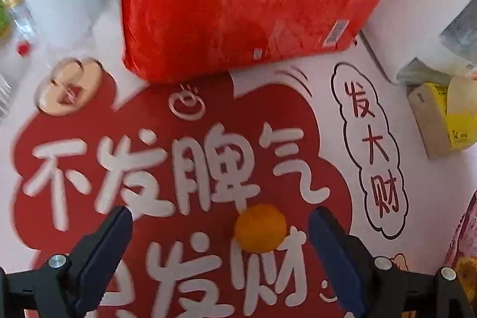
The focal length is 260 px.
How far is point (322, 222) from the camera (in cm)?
10.0
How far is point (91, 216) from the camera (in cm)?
19.1
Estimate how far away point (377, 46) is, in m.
0.291
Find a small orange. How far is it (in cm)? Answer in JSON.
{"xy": [261, 228], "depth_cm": 17.5}
